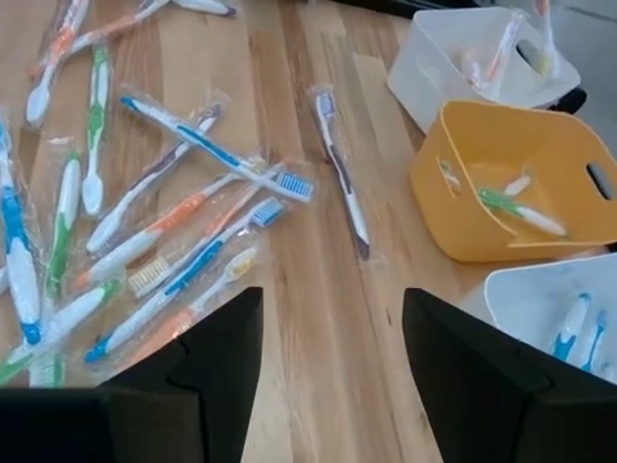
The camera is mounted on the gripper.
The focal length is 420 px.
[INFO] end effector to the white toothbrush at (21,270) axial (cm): 13
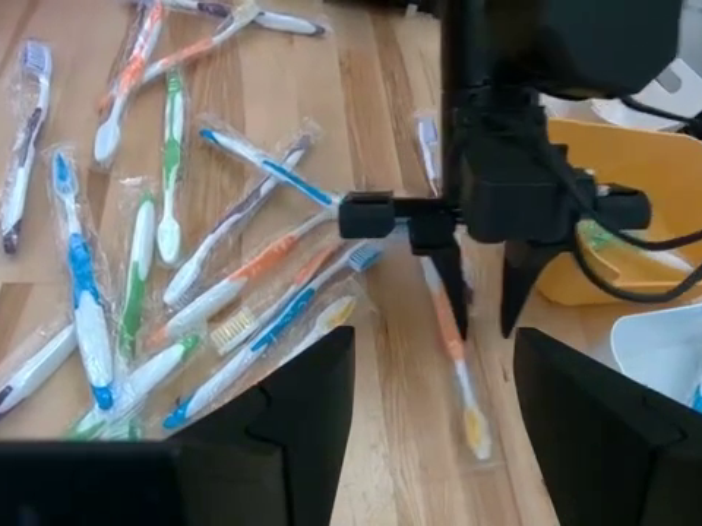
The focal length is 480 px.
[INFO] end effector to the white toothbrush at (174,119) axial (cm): 28
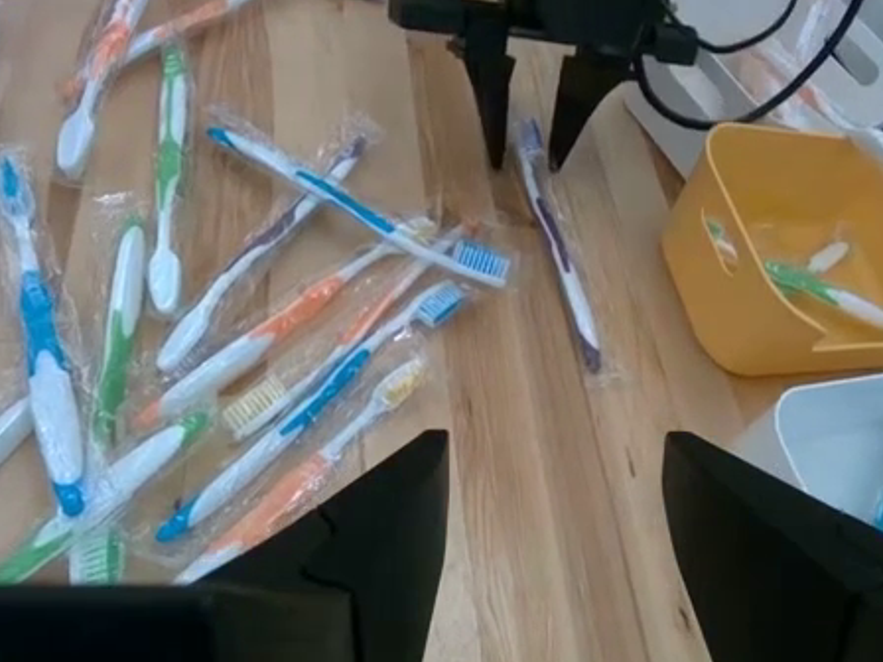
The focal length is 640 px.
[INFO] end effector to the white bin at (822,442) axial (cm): 23
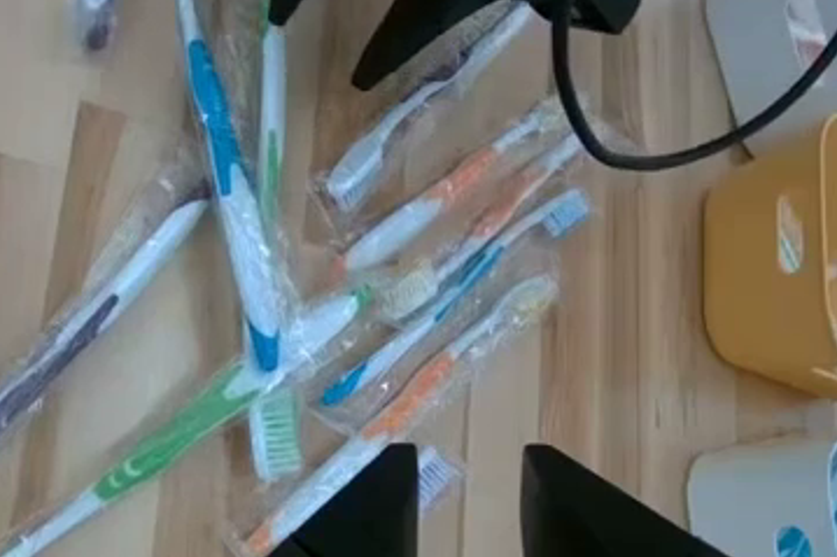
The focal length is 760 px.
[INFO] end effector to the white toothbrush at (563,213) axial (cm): 27
